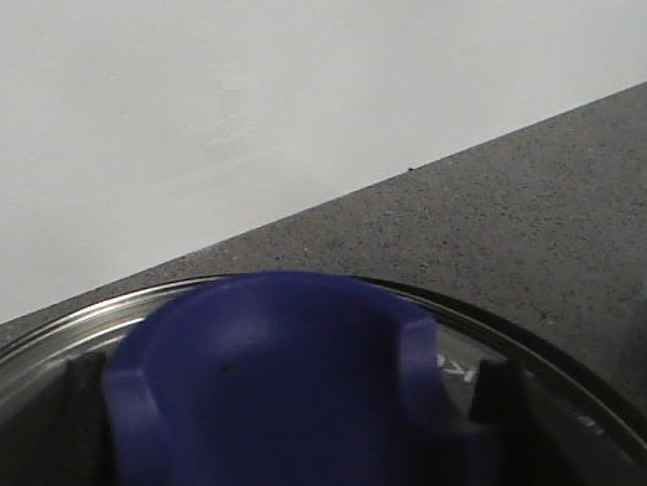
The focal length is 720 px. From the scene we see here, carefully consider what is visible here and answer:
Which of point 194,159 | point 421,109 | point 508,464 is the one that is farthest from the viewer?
point 421,109

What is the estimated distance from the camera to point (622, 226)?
18.23 inches

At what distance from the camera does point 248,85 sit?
393 mm

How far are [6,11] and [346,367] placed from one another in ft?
0.86

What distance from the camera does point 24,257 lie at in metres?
0.38

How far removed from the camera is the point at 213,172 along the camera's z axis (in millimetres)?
413

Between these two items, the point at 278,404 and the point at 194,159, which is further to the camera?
the point at 194,159

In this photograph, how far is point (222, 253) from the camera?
437 millimetres

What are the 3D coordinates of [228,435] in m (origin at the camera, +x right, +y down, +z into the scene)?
(-0.014, 0.028, 0.108)

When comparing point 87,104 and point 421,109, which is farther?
point 421,109

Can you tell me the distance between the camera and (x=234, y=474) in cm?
10.4

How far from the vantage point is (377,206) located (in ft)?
1.56

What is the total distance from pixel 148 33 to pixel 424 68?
189 millimetres

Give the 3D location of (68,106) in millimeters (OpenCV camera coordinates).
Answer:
(-123, -66, 342)

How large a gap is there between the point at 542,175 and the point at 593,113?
0.340 feet

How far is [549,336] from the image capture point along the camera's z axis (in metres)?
0.39

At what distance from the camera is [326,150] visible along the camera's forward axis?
1.488 ft

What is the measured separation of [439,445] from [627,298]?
346 mm

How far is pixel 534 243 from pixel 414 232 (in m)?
0.07

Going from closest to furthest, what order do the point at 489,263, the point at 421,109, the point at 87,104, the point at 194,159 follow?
the point at 87,104 < the point at 194,159 < the point at 489,263 < the point at 421,109

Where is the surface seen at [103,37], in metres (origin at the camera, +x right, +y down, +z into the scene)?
(-0.103, -0.097, 0.333)

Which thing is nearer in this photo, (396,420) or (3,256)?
(396,420)

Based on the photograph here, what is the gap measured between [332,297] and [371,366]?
0.01 metres
